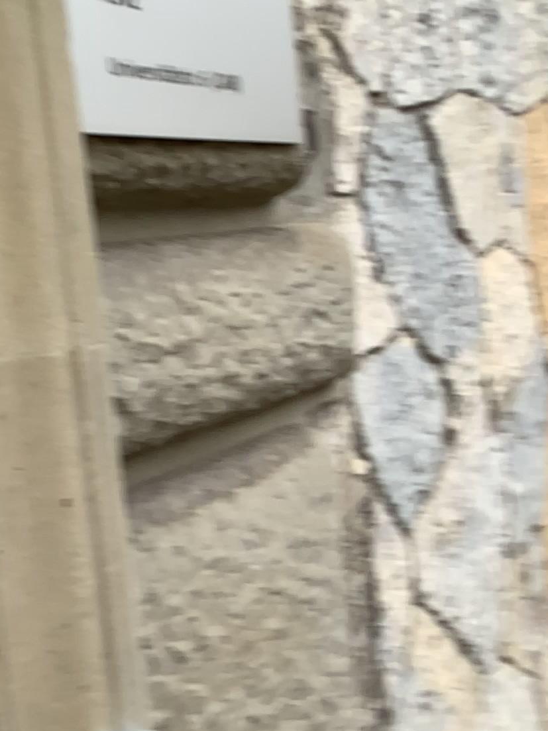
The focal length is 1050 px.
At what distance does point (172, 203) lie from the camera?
3.65 feet

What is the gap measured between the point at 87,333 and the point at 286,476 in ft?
1.52

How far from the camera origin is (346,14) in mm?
1487

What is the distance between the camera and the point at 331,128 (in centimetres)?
145

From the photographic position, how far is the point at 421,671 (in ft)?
5.54

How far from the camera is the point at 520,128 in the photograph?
2201 millimetres

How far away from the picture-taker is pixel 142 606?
3.15ft

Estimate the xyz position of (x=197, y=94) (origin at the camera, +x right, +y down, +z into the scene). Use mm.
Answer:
(-75, -264, 1015)

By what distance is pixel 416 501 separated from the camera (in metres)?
1.68

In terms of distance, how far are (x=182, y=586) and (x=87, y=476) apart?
10.6 inches

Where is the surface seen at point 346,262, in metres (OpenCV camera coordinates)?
(0.09, -0.13, 1.33)

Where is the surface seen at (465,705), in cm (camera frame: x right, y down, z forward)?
(34, 60, 185)

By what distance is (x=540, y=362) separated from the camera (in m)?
2.30

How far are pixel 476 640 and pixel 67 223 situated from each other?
1.42 meters

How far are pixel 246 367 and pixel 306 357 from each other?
0.40 feet

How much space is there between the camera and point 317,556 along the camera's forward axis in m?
1.20
